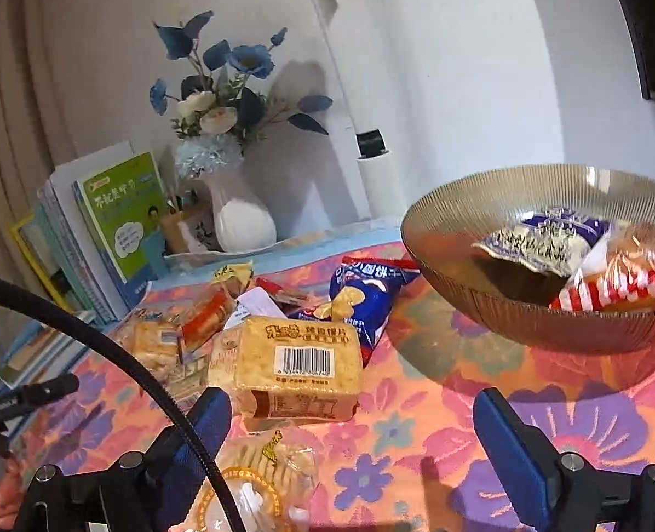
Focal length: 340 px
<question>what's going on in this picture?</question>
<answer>a robot gripper is over a table with a bright floral cloth, with packaged snacks, a big bowl, some books and a vase of flowers on it.</answer>
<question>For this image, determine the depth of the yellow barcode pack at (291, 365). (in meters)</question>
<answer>Looks like 0.191 meters.</answer>
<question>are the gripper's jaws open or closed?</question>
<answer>they're open, with a wide gap between them.</answer>
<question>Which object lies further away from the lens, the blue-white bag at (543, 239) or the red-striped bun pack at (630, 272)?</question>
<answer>The more distant is the blue-white bag.</answer>
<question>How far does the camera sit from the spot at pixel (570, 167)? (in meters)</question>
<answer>The spot at pixel (570, 167) sits about 0.282 meters away.</answer>
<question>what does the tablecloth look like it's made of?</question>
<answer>printed fabric</answer>
